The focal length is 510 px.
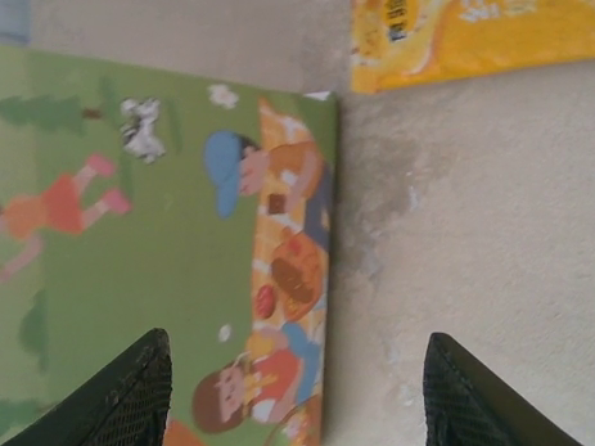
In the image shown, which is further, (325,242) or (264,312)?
(325,242)

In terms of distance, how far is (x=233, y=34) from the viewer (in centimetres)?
33.7

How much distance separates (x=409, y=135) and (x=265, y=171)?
0.250 feet

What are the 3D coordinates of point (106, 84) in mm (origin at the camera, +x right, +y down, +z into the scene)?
(-67, -49, 173)

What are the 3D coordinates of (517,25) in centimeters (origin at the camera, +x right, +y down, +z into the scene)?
(8.6, -7.7, 19.1)

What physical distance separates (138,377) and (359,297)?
0.198 metres

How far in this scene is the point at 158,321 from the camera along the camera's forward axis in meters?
0.182

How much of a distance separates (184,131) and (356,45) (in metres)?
0.099

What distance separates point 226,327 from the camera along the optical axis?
207 mm

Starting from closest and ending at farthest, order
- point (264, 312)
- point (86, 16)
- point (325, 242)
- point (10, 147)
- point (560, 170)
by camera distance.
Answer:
1. point (10, 147)
2. point (560, 170)
3. point (264, 312)
4. point (325, 242)
5. point (86, 16)

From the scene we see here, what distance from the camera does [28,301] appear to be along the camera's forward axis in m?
0.149

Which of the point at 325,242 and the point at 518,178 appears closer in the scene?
the point at 518,178

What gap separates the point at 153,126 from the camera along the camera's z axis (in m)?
0.181

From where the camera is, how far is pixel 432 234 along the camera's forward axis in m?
0.238

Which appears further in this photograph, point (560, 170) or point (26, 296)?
point (560, 170)

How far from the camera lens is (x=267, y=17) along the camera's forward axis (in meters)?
0.313

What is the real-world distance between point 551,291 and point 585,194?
0.040 meters

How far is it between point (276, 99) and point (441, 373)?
17.4cm

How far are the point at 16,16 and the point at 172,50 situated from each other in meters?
0.428

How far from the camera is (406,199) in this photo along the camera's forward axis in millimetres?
247

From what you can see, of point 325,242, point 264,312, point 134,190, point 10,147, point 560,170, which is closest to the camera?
point 10,147

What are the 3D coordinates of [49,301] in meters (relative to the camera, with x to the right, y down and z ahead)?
(-0.075, 0.024, 0.154)

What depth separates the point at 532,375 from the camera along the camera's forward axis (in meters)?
0.209
